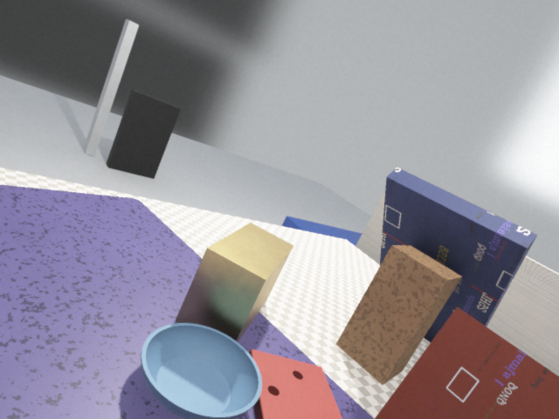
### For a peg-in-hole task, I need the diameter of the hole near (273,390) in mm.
9mm.

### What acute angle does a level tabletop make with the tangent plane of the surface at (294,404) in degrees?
0°.

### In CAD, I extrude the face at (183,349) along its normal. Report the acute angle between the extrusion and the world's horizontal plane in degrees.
49°.

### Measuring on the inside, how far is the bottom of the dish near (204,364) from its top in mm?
18mm.

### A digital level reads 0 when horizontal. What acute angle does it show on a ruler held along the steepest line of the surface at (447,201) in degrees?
46°.

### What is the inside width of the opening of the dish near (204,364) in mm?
79mm.

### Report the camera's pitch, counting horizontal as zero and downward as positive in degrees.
13°.

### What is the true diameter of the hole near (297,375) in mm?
9mm.

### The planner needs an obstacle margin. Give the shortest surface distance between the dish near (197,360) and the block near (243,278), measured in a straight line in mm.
12mm.

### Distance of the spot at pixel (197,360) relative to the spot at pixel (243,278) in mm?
68mm.

